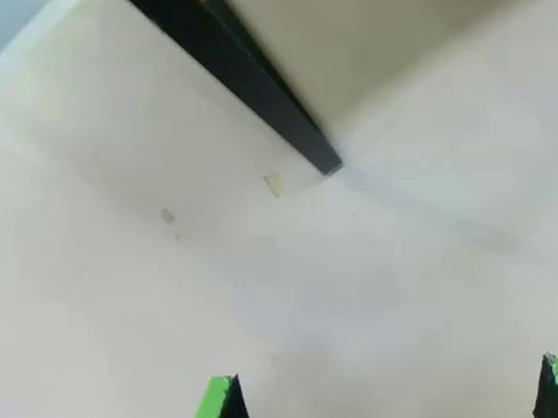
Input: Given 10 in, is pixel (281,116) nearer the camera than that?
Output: yes
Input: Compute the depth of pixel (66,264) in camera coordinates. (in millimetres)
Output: 295 mm
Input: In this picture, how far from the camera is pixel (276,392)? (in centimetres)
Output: 24.6 cm
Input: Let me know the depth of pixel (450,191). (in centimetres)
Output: 23.6 cm
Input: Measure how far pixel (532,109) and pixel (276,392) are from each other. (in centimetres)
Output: 18.3 cm
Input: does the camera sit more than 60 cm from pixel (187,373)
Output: no
